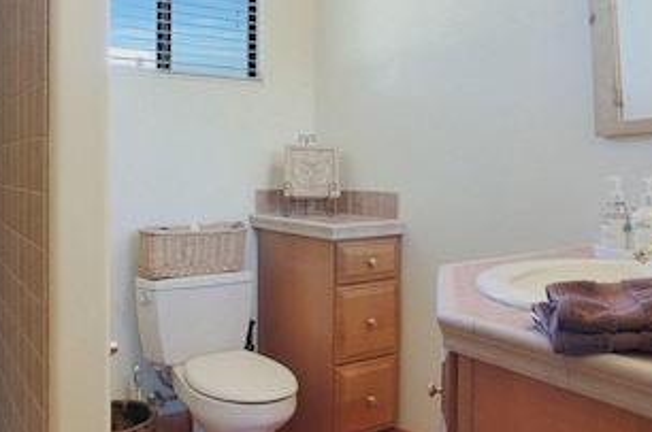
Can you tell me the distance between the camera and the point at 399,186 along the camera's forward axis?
7.57 feet

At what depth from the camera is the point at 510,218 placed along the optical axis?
1860 millimetres

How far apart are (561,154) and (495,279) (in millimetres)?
845

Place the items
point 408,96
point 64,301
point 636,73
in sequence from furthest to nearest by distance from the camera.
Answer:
1. point 408,96
2. point 636,73
3. point 64,301

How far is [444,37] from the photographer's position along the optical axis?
6.81 ft

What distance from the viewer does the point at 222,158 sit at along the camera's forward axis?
252cm

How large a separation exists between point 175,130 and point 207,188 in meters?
0.28

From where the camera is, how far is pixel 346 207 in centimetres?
260

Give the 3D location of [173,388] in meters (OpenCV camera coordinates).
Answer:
(-0.58, 0.65, 2.29)

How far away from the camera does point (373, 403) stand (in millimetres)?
2261

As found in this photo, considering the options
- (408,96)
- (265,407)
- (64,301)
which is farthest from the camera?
(408,96)

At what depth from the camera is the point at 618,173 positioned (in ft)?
5.10

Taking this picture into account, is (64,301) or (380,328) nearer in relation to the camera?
(64,301)

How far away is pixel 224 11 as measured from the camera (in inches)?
100.0

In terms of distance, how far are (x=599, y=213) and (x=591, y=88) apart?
0.36 metres

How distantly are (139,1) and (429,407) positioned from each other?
1982mm

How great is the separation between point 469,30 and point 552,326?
1.53m

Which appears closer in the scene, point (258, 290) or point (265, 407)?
point (265, 407)

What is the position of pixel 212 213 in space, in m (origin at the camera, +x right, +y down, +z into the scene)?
(-0.49, -0.02, 2.51)

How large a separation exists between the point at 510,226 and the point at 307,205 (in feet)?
3.34

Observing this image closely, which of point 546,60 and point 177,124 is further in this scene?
point 177,124

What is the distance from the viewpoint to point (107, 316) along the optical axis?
1099 millimetres

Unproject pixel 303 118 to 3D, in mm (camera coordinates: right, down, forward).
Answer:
(-103, -477, 2744)
